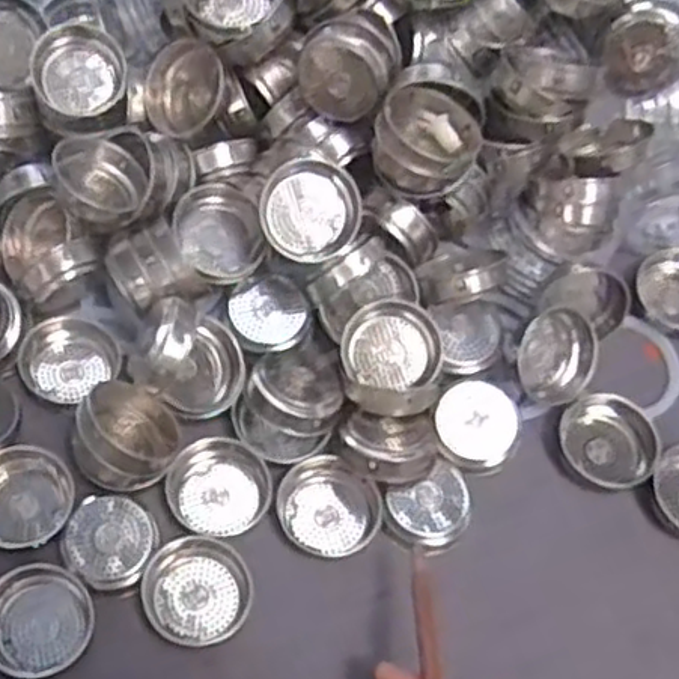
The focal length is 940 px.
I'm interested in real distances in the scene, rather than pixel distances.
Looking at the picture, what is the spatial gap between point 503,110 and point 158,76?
16.7 cm

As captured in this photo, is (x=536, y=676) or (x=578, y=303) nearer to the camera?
(x=536, y=676)

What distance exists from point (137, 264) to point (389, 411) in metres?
0.131

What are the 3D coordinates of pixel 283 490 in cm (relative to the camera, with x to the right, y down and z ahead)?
(-2.4, 6.6, 40.7)

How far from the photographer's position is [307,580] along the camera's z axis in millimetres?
398

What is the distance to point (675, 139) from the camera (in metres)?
0.495

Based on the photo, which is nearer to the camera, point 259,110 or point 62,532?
point 62,532

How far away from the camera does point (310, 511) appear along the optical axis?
0.419m

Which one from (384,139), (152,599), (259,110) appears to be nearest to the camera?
(152,599)

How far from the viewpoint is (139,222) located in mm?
426

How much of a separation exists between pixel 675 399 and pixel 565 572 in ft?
0.374

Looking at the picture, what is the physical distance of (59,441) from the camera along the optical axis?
420mm

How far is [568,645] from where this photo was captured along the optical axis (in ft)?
1.322

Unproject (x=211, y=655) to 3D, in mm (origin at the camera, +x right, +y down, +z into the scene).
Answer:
(-53, 130, 377)

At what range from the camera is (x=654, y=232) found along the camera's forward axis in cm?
51.5

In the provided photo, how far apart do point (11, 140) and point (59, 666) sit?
0.258 meters

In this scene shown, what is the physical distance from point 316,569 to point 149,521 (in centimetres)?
7.5

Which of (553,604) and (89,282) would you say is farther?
(89,282)

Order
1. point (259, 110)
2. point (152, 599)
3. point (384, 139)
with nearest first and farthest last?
point (152, 599)
point (384, 139)
point (259, 110)

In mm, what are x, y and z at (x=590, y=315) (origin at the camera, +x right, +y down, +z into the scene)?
(120, -11, 469)

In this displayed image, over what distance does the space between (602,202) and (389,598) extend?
0.680 ft

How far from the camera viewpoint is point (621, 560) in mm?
422

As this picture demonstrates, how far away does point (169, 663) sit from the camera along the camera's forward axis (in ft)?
1.221
